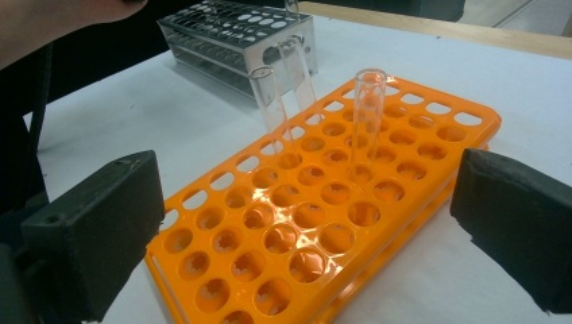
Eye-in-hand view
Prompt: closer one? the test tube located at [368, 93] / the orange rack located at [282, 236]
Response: The test tube

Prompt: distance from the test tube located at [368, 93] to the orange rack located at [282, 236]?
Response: 9.2 cm

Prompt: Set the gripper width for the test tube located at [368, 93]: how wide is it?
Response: 1.4 cm

